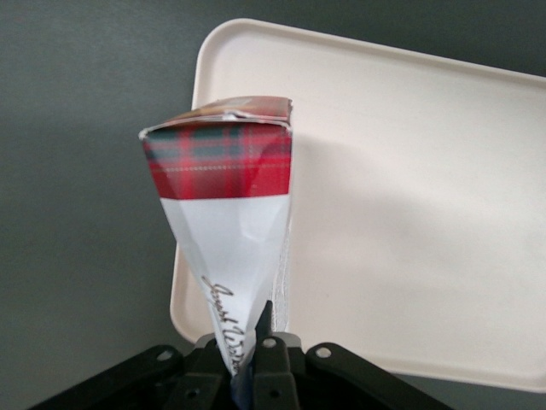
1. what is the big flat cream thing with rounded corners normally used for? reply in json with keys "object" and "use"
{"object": "tray", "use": "holding or carrying items"}
2. Estimate the camera's range to the point at (504,263). A rough figure will do. Reply in plain English.
From where the picture was taken, the point at (504,263) is about 29 centimeters away.
3. The point at (494,269) and the point at (233,225): distance? A rough figure will do. Reply in plain English.
Going straight from the point at (494,269) to the point at (233,225) covers 29 centimeters.
4. how far the spot at (226,213) from the cream tray at (409,213)
A rough figure will do. Reply in plain English.
A straight line from the spot at (226,213) to the cream tray at (409,213) would be 23 centimeters long.
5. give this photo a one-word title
gripped
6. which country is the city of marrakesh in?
morocco
7. Depth-wise, which is further back, the spot at (226,213) or the point at (412,225)? Reply in plain English.
Comparing the spot at (226,213) with the point at (412,225), the object at greater depth is the point at (412,225).
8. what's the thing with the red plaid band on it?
it's a white packet or carton with a red tartan band and some cursive writing.
